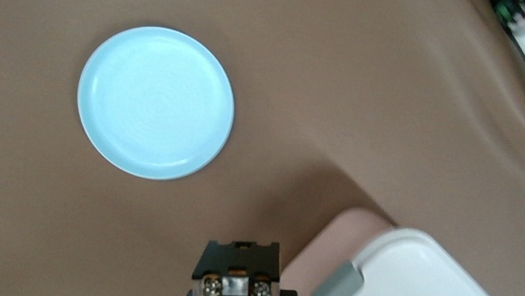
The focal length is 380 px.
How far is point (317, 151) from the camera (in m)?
0.552
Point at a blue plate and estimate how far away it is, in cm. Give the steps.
Pixel: (156, 97)
Opposite edges: (78, 103), (232, 103)
Span in the image = 232 − 78 = 154 px
Physical span ≈ 18.7 cm
Distance from the camera = focal length × physical span / span in the image = 380 × 18.7 / 154 = 46.1 cm
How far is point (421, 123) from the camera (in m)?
0.570
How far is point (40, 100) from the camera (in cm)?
46.2
